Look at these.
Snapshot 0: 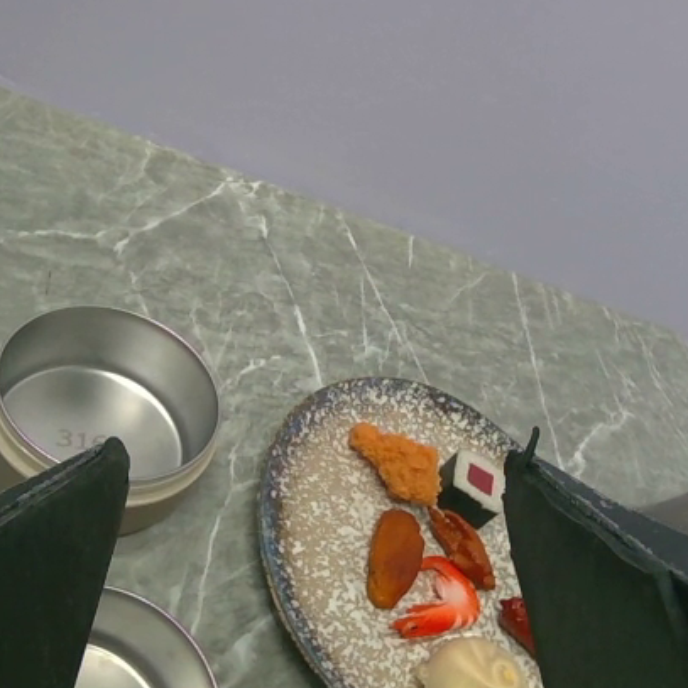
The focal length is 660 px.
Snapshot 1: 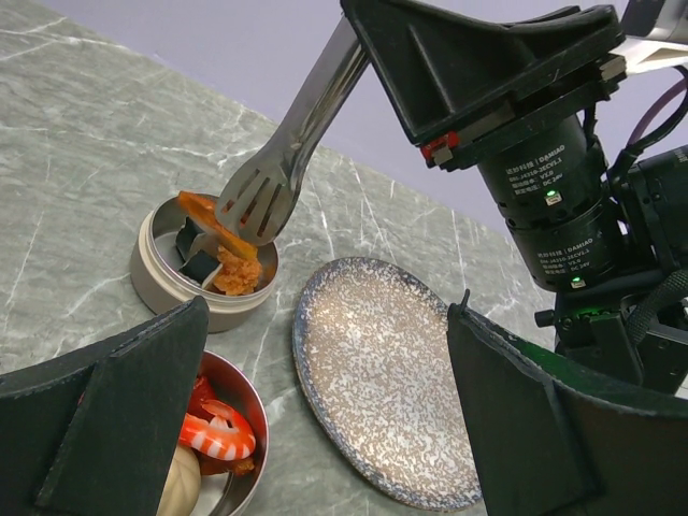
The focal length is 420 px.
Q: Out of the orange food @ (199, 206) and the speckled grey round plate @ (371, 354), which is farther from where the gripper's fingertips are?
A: the speckled grey round plate
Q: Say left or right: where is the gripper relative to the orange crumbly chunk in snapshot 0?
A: left
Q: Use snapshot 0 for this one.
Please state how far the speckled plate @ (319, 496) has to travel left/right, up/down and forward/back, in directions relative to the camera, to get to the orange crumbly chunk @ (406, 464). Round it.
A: right: 5 centimeters, up: 2 centimeters, forward: 2 centimeters
